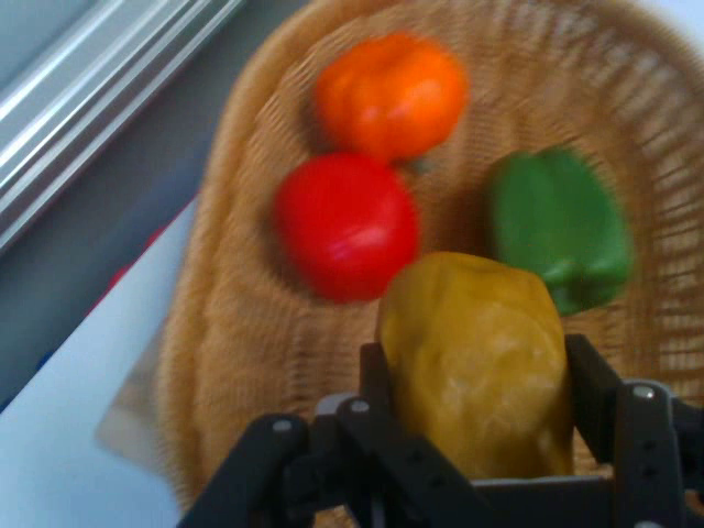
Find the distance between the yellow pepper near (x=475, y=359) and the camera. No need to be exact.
16 centimeters.
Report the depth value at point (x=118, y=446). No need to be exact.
35 centimeters.
